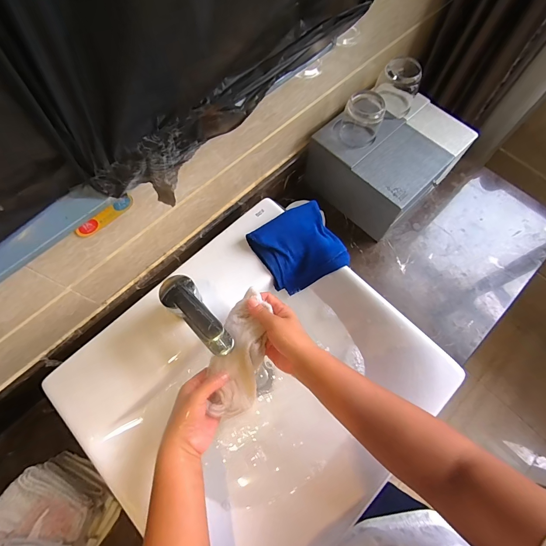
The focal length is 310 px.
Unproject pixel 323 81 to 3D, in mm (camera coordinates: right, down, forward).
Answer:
(93, -352, 574)

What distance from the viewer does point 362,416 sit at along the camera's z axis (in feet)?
1.187

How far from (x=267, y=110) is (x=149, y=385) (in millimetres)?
455

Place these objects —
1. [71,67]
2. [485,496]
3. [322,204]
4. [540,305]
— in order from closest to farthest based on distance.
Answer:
[71,67], [485,496], [322,204], [540,305]

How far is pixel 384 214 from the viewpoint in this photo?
1.978 ft

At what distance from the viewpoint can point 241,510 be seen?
421 mm

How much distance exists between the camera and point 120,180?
0.334 meters

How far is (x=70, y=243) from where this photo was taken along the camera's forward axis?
389 millimetres

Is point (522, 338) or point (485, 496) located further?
point (522, 338)

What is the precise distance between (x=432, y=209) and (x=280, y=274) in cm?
43.4

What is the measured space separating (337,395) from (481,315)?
1.402 ft

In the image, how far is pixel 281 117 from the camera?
0.532 meters

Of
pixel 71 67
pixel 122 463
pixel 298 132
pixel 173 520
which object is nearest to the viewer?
pixel 71 67

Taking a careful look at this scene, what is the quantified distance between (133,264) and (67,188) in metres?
0.216

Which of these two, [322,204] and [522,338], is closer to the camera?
[322,204]

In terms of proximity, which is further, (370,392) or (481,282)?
(481,282)

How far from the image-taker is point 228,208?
59.6 cm

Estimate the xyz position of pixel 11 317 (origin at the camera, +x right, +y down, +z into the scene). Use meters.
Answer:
(-0.338, 0.058, 0.402)

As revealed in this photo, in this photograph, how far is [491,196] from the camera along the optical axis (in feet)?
2.423

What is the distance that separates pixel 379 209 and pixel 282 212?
0.197 m

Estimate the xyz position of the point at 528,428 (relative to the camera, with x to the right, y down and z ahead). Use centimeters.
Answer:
(96.4, 58.7, 117.7)

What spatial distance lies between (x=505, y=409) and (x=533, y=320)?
0.363 m

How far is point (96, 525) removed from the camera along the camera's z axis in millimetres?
466
